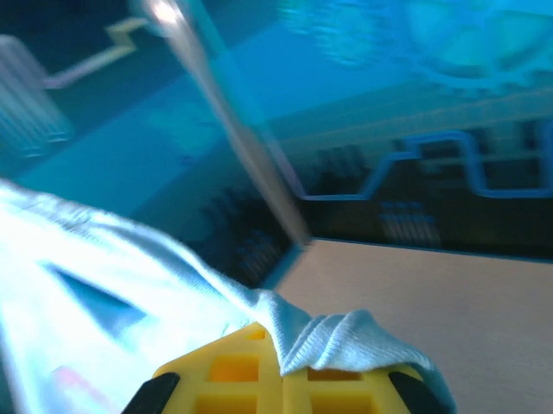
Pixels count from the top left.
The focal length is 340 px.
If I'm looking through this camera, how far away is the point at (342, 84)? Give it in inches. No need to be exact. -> 27
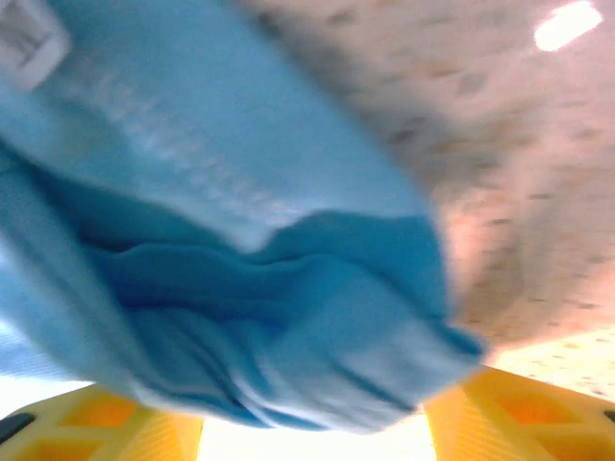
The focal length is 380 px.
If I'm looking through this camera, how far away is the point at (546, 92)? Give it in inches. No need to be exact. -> 2
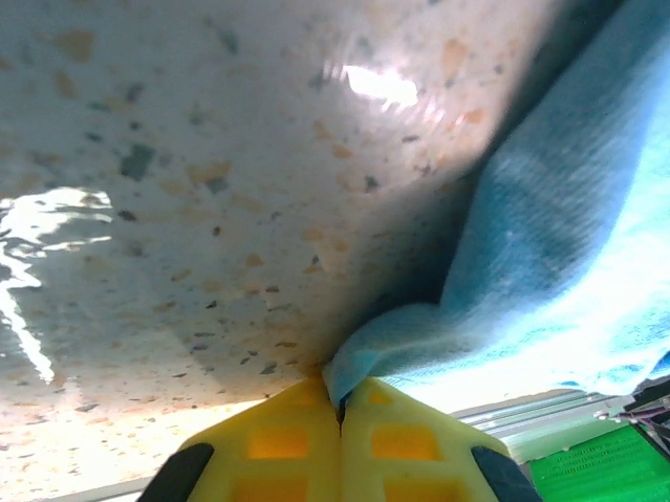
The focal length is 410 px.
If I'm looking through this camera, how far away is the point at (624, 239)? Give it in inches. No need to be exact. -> 3
